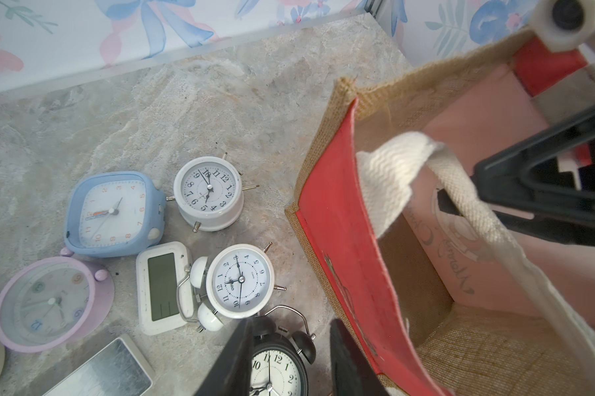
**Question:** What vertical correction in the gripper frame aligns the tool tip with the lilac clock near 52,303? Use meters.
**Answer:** down by 0.101 meters

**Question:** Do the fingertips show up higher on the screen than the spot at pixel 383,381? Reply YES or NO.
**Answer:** YES

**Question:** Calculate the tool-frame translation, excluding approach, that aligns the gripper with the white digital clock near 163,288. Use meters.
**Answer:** left by 0.149 meters and down by 0.107 meters

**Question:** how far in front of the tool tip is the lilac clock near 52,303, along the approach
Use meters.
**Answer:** 0.096 meters

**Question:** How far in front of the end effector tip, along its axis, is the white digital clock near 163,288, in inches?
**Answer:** 4.7 inches

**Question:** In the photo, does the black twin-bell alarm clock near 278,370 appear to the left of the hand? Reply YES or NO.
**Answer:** YES

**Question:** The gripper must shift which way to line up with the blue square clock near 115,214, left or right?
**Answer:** left

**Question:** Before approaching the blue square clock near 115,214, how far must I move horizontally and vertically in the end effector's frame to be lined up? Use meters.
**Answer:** left by 0.210 meters and down by 0.042 meters

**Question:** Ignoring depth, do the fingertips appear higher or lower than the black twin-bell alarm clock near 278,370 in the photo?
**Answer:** higher

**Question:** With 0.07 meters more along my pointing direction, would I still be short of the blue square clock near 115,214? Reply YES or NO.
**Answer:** YES

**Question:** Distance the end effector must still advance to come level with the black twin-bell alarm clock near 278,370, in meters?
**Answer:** 0.075 meters

